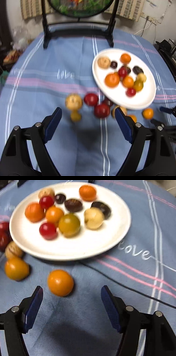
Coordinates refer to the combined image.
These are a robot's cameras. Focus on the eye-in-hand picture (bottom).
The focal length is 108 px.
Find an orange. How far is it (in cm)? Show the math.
Pixel: (60, 282)
Endpoints: (47, 277), (73, 288)
Apparent size = √((73 − 47)² + (288 − 277)²) = 28 px
Actual size ≈ 3.7 cm
Depth = focal length × actual size / apparent size = 108 × 3.7 / 28 = 14.3 cm
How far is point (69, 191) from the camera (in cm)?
26.1
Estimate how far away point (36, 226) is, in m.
0.212
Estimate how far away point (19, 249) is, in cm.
17.0
